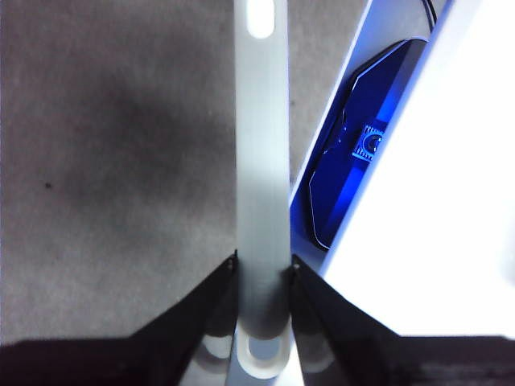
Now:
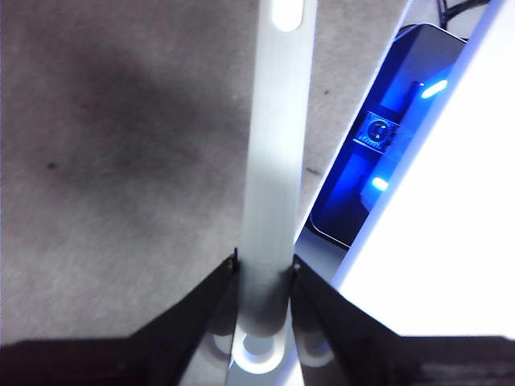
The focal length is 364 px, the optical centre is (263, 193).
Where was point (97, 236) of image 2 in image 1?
[90, 249]
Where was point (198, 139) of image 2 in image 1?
[179, 154]
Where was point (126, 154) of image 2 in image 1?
[115, 172]
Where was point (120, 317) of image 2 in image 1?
[114, 326]
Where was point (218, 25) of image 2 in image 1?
[193, 50]
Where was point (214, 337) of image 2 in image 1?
on the gripper
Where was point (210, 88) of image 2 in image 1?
[188, 107]
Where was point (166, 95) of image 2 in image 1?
[149, 115]
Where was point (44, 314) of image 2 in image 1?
[43, 326]
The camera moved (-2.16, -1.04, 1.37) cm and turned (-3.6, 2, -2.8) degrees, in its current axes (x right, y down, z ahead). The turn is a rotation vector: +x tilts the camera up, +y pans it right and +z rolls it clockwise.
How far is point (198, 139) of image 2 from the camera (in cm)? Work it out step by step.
Match in image 1: (179, 154)
Lens distortion: small
Corrected for the turn = (179, 154) rotated by (3.6, -2, 2.8) degrees = (167, 126)
Shift in x = 167 - 198 = -31 px
Pixels from centre = 167 - 263 = -96 px
Depth = (focal length * move right - pixels from centre * move ahead) / shift = (364 * (-2.16) - (-96) * 1.37) / (-31) = (-786.24 - (-131.52)) / (-31) = -654.72 / (-31) = 21.1 cm
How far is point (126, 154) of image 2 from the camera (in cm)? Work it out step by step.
Match in image 1: (115, 172)
Lens distortion: small
Corrected for the turn = (115, 172) rotated by (3.6, -2, 2.8) degrees = (101, 141)
Shift in x = 101 - 126 = -25 px
Pixels from centre = 101 - 263 = -162 px
Depth = (focal length * move right - pixels from centre * move ahead) / shift = (364 * (-2.16) - (-162) * 1.37) / (-25) = (-786.24 - (-221.94)) / (-25) = -564.3 / (-25) = 22.6 cm
